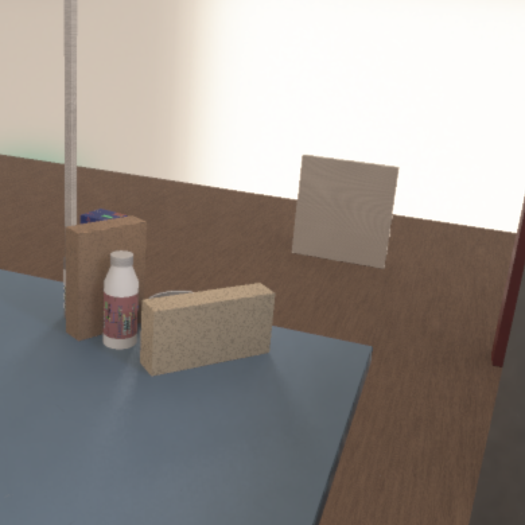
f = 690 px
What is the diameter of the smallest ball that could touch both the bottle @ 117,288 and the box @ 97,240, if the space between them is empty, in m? 0.009
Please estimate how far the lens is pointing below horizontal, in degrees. 20
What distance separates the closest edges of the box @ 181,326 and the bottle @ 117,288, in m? 0.045
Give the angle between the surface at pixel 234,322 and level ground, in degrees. 90
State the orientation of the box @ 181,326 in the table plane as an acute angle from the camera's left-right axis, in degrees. 32
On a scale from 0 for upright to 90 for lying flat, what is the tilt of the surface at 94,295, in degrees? 0
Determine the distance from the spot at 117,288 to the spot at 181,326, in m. 0.105
